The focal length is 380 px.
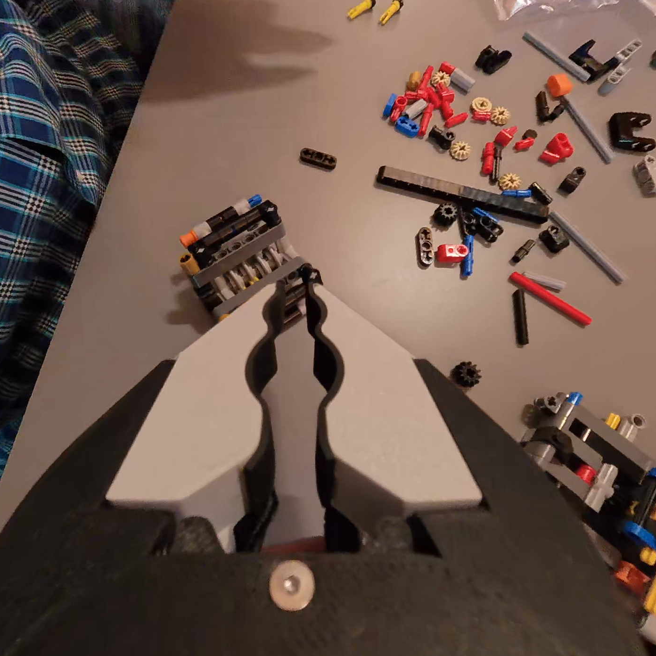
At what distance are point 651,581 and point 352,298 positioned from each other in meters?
0.173

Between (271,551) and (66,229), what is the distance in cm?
19.5

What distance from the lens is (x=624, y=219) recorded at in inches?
9.76

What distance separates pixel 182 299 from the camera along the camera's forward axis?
0.202 meters

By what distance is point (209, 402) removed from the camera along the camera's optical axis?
0.263 ft

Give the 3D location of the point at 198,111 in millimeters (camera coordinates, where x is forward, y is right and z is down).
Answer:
(239, -86, -141)

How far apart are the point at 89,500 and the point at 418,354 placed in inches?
6.80

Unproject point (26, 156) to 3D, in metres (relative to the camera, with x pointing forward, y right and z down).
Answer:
(0.153, -0.132, -0.075)

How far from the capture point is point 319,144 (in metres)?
0.241

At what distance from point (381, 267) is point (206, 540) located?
184 millimetres

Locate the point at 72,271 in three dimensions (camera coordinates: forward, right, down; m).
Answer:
(0.208, -0.149, -0.033)

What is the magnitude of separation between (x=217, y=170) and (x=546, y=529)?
0.233 metres

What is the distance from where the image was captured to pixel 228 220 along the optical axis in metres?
0.189

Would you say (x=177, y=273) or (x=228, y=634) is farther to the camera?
(x=177, y=273)

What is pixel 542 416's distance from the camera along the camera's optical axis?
20.6 centimetres

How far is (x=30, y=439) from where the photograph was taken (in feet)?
0.567

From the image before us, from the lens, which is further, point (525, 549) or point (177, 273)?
point (177, 273)

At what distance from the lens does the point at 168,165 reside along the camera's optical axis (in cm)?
22.5

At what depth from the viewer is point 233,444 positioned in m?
0.072

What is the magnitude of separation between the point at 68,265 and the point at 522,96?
12.29 inches
